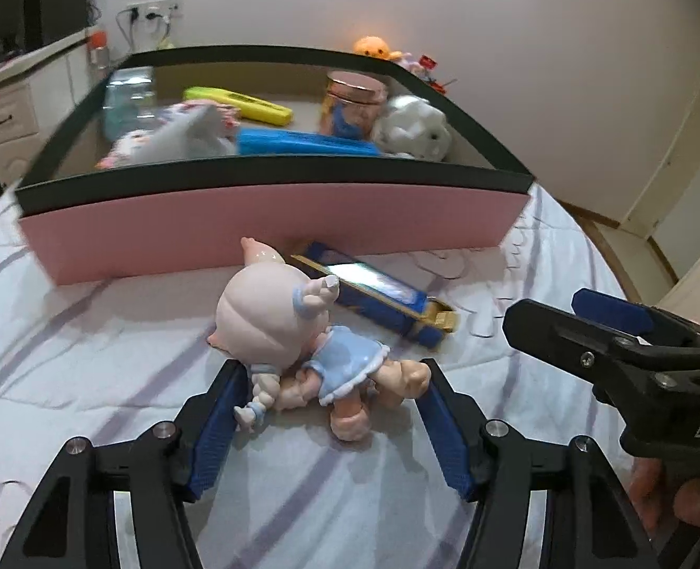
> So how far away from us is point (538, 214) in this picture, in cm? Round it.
26
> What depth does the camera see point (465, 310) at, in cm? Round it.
17
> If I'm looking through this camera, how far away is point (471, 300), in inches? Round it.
7
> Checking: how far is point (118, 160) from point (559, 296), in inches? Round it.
12
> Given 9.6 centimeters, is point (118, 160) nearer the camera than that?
no
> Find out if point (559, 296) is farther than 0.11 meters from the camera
yes
